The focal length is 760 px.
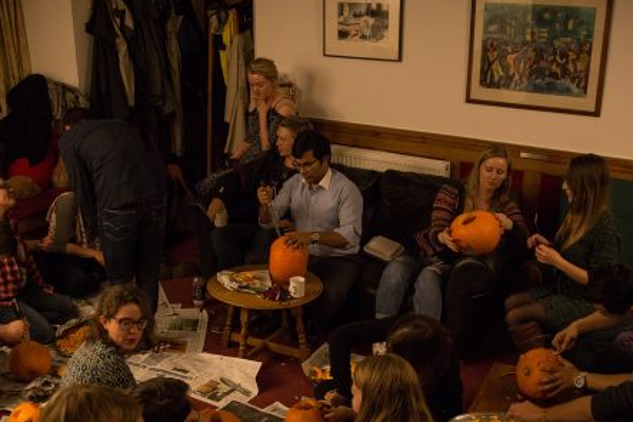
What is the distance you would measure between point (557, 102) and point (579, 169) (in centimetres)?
126

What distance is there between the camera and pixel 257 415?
3.61 m

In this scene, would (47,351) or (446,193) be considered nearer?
(47,351)

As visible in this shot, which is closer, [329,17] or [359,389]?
[359,389]

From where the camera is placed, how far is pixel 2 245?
11.6ft

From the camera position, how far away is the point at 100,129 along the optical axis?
436cm

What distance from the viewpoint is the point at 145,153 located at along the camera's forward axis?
446cm

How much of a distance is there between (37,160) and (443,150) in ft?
10.5

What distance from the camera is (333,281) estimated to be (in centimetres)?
450

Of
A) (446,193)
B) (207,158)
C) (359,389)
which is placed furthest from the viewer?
(207,158)

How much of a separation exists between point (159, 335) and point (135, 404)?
2680 mm

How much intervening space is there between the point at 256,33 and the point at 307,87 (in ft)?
2.17

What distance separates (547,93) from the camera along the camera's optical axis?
515cm

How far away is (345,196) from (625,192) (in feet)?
5.67

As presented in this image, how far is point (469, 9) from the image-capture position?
533 cm

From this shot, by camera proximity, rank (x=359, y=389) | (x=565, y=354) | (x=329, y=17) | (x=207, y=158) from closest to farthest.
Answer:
(x=359, y=389), (x=565, y=354), (x=329, y=17), (x=207, y=158)

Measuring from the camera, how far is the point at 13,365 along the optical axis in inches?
148

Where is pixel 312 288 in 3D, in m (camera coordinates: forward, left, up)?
(4.31, 0.02, -0.44)

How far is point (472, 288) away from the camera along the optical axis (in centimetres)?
421

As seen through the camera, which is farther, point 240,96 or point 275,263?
point 240,96

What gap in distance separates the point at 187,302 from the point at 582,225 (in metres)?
2.60

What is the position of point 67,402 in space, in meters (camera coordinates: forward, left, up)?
(1.71, 0.57, -0.44)

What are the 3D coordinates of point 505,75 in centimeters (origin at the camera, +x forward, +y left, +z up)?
(528, -130, 93)
